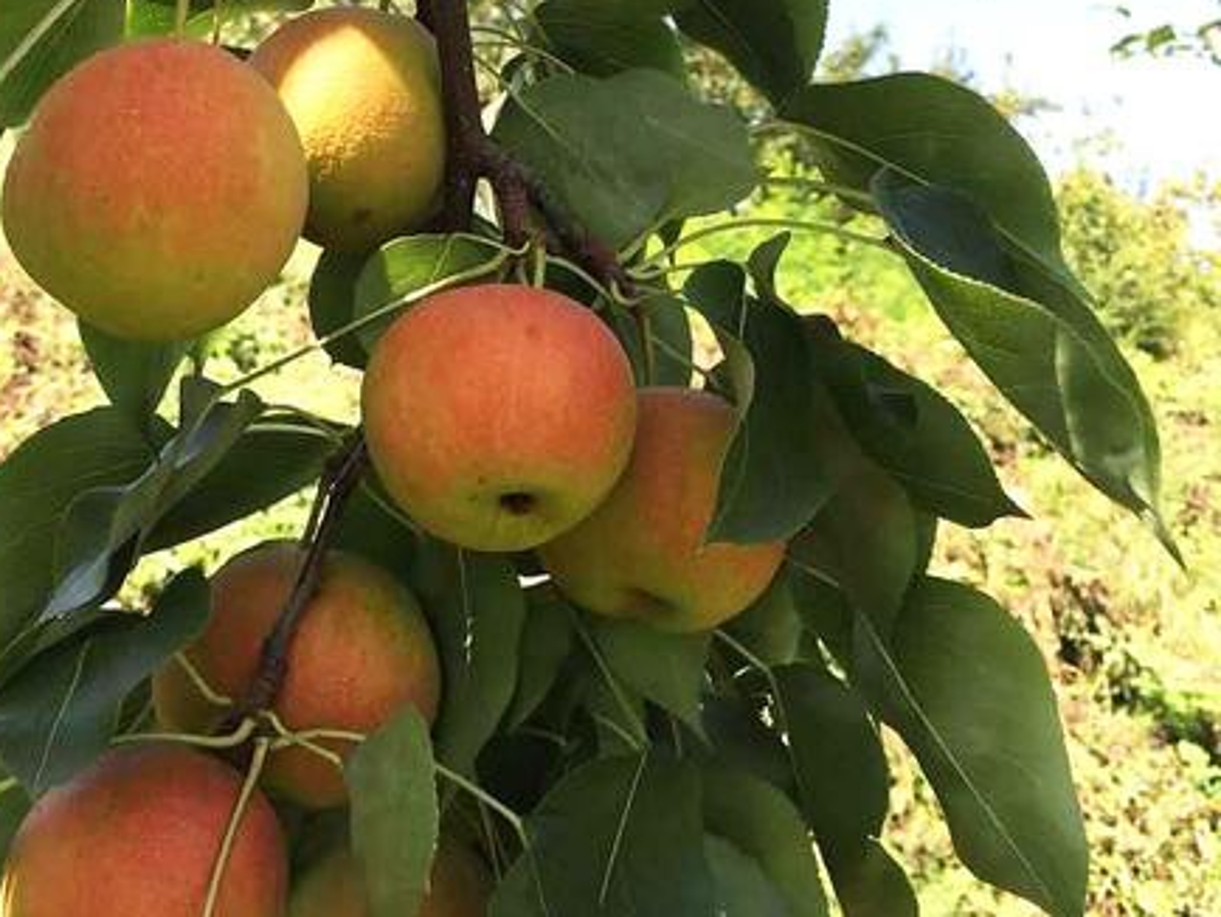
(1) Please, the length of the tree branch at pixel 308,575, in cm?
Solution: 7.7 cm
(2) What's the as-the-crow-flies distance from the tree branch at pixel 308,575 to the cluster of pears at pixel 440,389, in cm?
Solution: 6.9 cm
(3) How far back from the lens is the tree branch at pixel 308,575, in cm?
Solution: 65.6 cm
